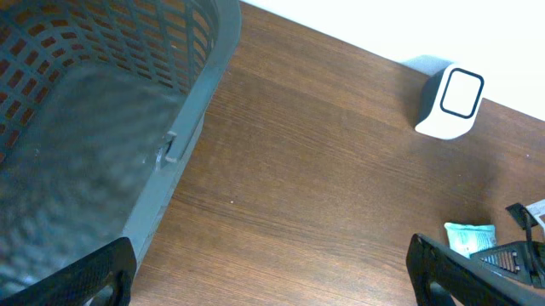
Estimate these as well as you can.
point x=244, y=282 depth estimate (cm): 45.0
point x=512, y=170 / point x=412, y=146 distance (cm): 24.3
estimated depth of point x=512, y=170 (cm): 59.5
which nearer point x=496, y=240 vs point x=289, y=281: point x=289, y=281
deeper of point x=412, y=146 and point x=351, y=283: point x=412, y=146
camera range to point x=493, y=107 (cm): 62.2
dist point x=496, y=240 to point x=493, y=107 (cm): 29.3
